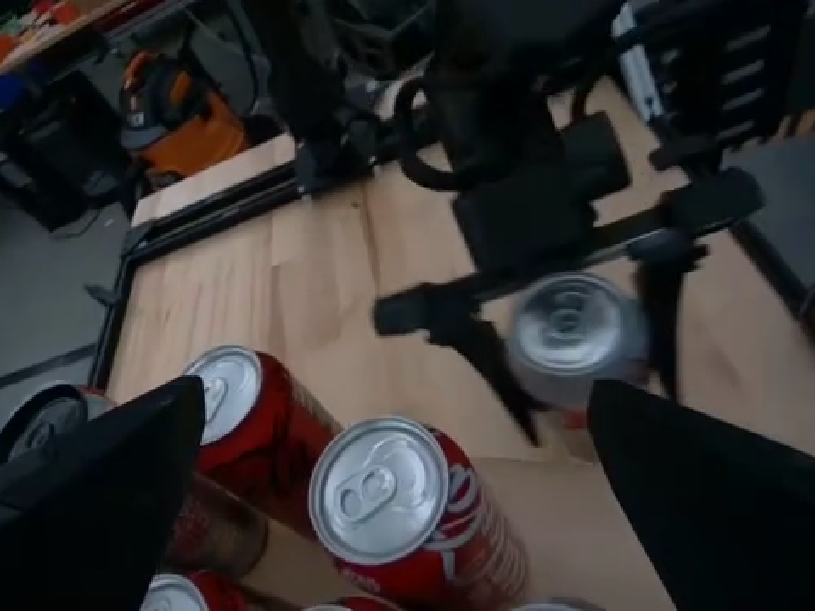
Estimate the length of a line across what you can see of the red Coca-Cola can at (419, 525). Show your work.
Real size: about 5.8 cm
Endpoints: (343, 574), (483, 485)
Apparent size = sqrt((483 - 343)^2 + (574 - 485)^2) = 166 px
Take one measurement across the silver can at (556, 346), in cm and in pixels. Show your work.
Real size: about 6.1 cm
Endpoints: (511, 367), (640, 308)
Apparent size = sqrt((640 - 511)^2 + (367 - 308)^2) = 142 px
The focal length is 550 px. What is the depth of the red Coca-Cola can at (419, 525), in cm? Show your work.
Distance from the camera = focal length * real size / apparent size = 550 * 5.8 / 166 = 19.2 cm
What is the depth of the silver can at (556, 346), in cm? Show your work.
Distance from the camera = focal length * real size / apparent size = 550 * 6.1 / 142 = 23.6 cm
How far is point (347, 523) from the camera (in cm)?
19.2
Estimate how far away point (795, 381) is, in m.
0.399
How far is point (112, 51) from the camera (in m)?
3.647
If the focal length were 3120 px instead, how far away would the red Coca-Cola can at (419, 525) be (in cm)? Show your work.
Distance from the camera = focal length * real size / apparent size = 3120 * 5.8 / 166 = 109.0 cm
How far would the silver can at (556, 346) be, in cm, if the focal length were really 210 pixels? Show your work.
Distance from the camera = focal length * real size / apparent size = 210 * 6.1 / 142 = 9.0 cm
